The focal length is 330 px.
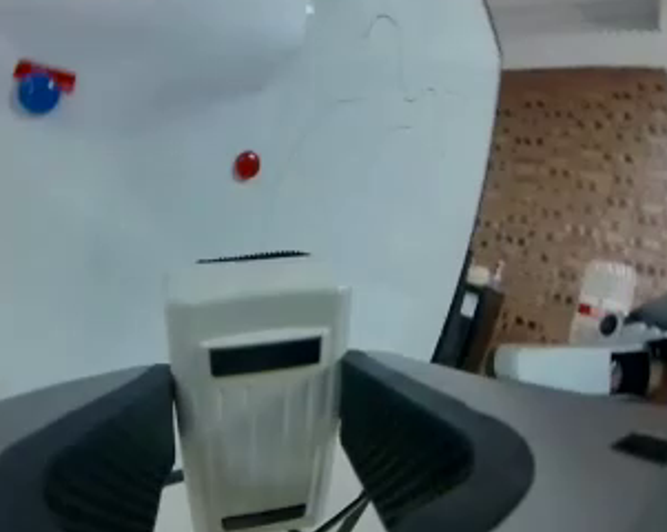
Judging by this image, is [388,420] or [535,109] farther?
[535,109]

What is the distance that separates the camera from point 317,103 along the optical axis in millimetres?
268

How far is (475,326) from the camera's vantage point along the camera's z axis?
1753 mm

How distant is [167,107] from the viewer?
0.163m

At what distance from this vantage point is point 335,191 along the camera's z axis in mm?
327

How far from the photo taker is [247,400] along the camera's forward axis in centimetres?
10.7

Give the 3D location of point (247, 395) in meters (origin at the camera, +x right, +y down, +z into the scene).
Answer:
(-0.027, 0.043, 0.107)

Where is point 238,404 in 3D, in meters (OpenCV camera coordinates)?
(-0.029, 0.046, 0.106)

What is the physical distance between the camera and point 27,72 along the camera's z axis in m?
0.096

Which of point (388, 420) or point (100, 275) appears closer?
point (388, 420)

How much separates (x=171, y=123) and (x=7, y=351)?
0.543 ft

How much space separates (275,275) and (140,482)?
0.076 meters

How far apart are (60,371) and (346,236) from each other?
0.946 ft

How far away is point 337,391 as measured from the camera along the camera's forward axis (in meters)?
0.118

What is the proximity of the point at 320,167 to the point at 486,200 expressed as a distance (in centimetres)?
212.1

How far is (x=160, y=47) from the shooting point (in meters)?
0.145

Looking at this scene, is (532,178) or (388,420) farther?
(532,178)
